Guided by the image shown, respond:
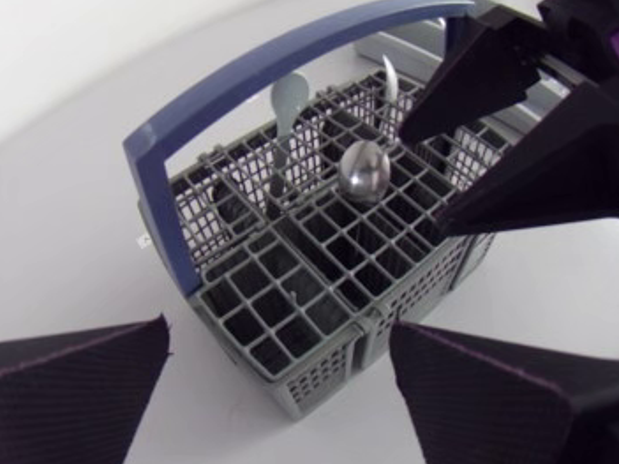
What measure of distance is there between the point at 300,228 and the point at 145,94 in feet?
1.44

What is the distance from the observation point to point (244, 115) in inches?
18.41

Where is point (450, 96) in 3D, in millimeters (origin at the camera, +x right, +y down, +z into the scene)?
(72, -68, 186)

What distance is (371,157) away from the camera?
8.15 inches

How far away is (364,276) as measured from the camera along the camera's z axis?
0.20m

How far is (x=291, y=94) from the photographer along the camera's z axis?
23.4 centimetres

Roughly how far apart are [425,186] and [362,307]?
0.272 feet

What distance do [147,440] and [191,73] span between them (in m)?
0.49

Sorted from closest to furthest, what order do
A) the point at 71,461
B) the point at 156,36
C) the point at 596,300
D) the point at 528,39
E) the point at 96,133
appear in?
1. the point at 71,461
2. the point at 528,39
3. the point at 596,300
4. the point at 96,133
5. the point at 156,36

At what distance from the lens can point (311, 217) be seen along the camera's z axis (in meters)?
0.22

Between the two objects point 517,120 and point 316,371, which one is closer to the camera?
point 316,371

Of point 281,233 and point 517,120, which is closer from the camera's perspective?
point 281,233

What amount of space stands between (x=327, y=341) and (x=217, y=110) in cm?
10.8

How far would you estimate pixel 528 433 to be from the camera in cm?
4.5

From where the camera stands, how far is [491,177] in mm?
126

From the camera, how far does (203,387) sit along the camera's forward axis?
0.918 ft

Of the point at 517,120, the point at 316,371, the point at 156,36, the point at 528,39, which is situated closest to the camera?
the point at 528,39

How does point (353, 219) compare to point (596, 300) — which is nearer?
point (353, 219)

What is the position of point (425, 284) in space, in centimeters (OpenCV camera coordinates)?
(7.1, 3.2, 23.5)

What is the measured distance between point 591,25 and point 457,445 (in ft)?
0.48

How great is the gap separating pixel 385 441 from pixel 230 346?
14.7 centimetres

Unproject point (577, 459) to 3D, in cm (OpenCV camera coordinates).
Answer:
(3.4, 2.9, 3.6)

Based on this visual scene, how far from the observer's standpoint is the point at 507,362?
0.183ft
